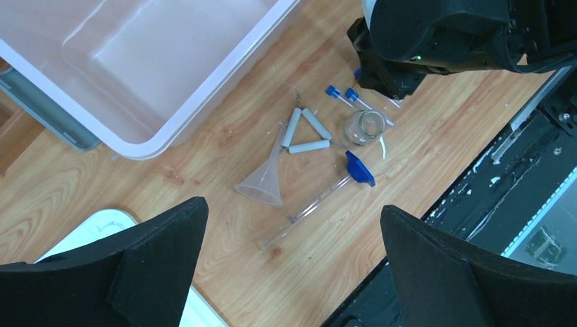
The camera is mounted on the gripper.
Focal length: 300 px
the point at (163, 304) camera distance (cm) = 10
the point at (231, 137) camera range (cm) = 41
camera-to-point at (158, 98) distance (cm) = 40
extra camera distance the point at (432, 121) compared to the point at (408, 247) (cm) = 32
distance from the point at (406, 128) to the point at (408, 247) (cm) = 35
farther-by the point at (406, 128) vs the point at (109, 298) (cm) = 36
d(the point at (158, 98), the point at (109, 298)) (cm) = 37
